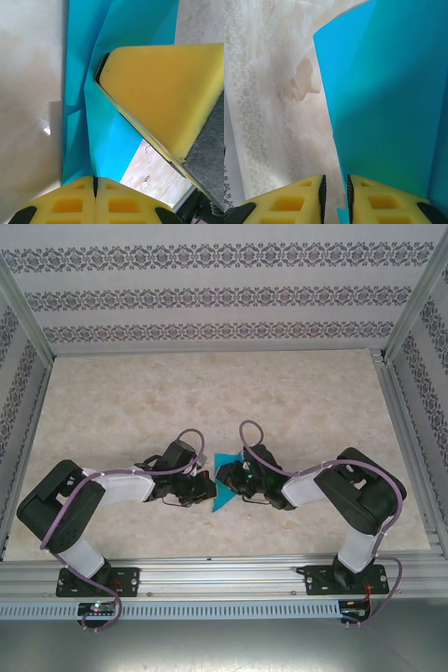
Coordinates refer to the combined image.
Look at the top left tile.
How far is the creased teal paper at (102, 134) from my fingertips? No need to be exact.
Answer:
3 centimetres away.
